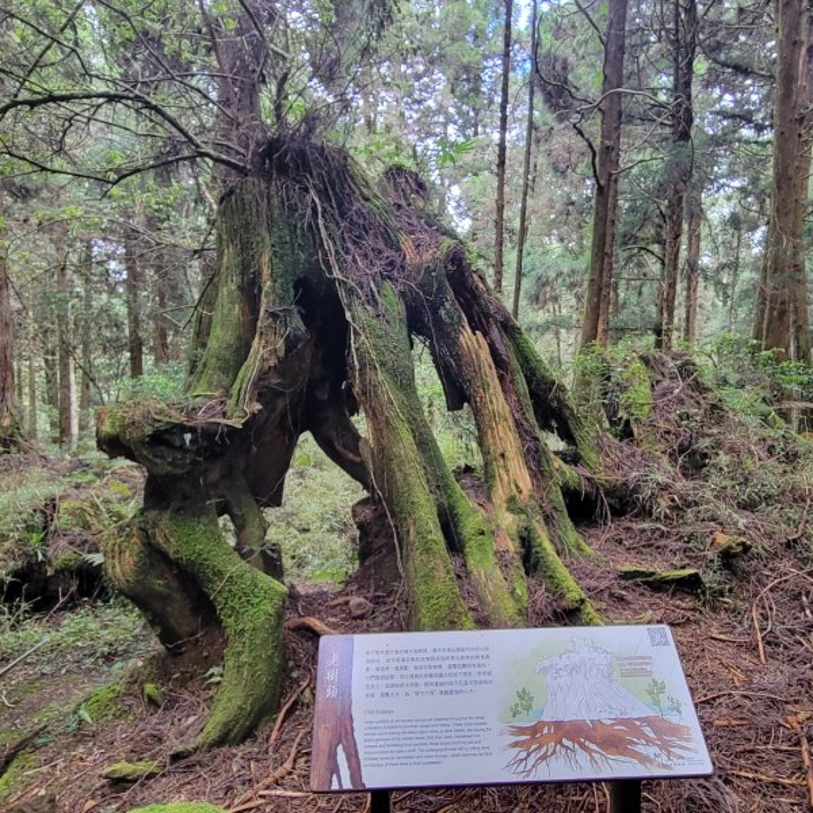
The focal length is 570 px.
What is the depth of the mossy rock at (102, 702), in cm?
382.4
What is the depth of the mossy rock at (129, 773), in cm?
294.2
